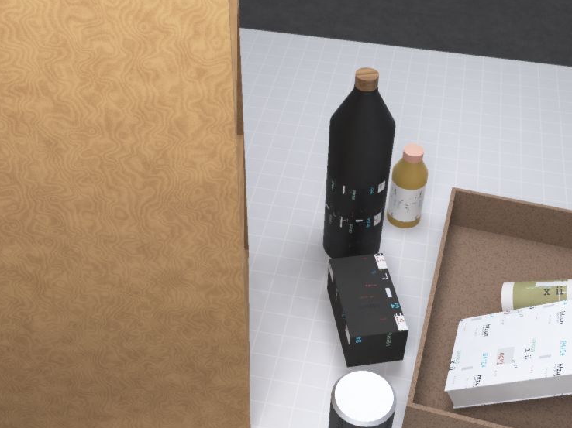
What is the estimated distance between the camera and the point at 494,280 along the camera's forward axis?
1132 mm

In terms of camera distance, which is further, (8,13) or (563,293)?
(563,293)

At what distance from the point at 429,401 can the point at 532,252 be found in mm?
326

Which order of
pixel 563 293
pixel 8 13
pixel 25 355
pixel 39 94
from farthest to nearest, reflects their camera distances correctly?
1. pixel 563 293
2. pixel 25 355
3. pixel 39 94
4. pixel 8 13

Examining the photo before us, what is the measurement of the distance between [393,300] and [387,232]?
0.205 meters

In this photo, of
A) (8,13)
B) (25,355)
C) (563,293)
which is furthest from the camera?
(563,293)

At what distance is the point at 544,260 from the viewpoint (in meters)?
1.161

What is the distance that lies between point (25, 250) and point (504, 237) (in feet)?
2.499

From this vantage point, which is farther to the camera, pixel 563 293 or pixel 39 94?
pixel 563 293

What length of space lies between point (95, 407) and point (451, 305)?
511mm

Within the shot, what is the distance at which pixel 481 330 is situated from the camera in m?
1.005

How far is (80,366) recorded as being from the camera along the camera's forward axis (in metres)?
0.827

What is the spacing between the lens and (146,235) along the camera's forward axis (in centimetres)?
69.3

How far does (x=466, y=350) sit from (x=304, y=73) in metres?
0.731

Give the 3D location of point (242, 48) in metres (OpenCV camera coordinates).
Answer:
(-0.090, -0.342, 1.590)

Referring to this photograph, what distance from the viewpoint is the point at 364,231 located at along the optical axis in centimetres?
110.8

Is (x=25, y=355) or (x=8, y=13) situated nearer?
(x=8, y=13)

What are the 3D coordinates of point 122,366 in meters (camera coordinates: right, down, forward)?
(-0.177, 0.165, 0.830)

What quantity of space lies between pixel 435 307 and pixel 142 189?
0.575 m

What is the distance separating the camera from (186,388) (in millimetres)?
865

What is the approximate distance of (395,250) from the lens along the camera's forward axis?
1.179 meters

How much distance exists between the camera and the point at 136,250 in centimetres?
70.6

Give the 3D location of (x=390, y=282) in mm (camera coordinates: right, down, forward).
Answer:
(142, 93, 1045)
